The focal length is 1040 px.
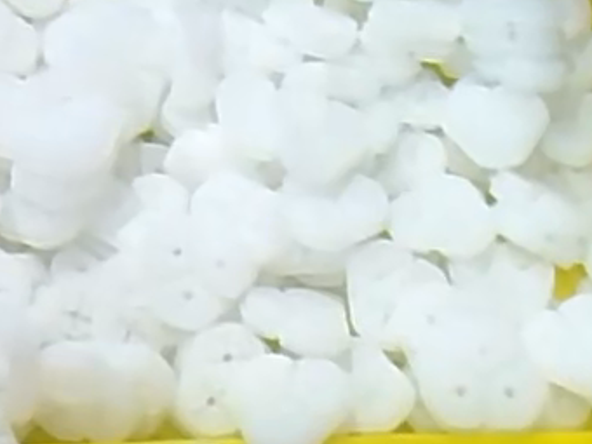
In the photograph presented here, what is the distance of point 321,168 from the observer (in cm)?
35.7

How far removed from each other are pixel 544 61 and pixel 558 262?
7.4 centimetres

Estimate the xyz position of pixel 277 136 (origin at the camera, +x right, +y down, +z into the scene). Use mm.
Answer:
(-6, -30, 361)

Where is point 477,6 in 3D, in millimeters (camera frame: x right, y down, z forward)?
(69, -82, 397)

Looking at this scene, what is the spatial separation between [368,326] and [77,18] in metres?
0.173

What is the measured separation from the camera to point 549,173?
0.401m

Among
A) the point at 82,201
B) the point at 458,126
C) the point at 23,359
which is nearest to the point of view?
the point at 23,359

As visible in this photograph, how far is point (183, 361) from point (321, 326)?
0.046 meters

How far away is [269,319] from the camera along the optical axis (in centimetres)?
34.0

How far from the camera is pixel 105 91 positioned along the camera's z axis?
37.3 cm

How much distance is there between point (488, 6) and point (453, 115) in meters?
0.044

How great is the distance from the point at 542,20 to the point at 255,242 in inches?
5.49

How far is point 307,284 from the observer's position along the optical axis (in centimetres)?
35.9

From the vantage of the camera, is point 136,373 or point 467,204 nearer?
point 136,373

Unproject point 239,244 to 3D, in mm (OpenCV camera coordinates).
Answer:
(-18, 7, 339)

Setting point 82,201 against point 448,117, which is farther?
point 448,117

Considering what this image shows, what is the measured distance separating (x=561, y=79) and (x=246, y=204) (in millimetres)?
130

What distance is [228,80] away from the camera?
37.2cm

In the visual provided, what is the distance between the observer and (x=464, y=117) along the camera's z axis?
1.277 ft

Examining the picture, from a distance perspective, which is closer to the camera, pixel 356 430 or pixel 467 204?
pixel 356 430

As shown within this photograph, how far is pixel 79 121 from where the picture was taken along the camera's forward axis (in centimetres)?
36.3

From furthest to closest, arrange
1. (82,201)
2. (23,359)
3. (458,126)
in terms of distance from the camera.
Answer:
1. (458,126)
2. (82,201)
3. (23,359)

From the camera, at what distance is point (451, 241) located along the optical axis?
0.361 m
